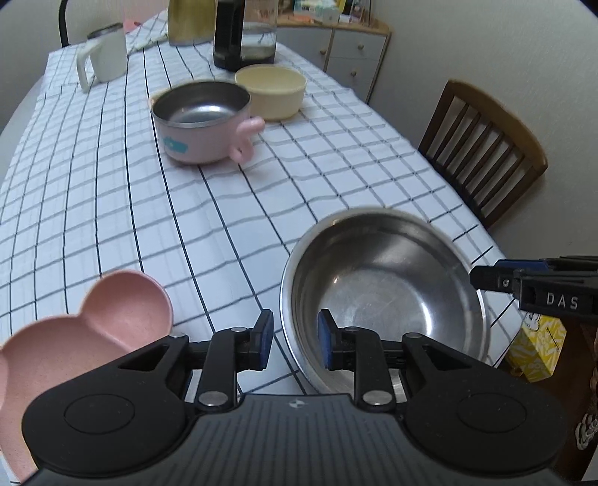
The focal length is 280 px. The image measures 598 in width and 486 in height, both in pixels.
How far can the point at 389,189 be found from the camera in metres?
0.345

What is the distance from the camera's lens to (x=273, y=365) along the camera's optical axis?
0.214m

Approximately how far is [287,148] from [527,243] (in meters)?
0.933

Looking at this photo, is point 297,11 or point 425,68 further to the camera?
point 425,68

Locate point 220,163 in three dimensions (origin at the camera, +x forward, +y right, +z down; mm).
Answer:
(327, -94, -106)

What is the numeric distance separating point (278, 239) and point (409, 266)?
132mm

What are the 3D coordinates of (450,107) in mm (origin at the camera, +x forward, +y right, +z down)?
(799, 555, -507)

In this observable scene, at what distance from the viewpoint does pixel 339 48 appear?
878 mm

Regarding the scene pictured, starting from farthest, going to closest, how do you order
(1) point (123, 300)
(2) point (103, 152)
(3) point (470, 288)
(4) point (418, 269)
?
(2) point (103, 152) > (4) point (418, 269) > (3) point (470, 288) > (1) point (123, 300)

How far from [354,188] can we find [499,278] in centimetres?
20.4

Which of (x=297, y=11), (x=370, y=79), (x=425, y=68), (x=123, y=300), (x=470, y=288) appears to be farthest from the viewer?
(x=370, y=79)

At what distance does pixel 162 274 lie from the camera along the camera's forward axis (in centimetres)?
24.2

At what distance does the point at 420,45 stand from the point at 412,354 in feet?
3.936

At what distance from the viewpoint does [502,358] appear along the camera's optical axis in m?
0.237

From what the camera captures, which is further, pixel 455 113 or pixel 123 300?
pixel 455 113

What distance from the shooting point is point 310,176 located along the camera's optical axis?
13.17 inches

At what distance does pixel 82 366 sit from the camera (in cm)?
15.4

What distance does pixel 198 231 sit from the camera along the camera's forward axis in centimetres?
27.2

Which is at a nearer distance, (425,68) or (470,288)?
(470,288)

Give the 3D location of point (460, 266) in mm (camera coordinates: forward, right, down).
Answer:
(223, 149, 16)

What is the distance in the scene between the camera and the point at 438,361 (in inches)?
3.15

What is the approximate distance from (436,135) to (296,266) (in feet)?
3.233

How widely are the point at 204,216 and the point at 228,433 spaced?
0.850ft
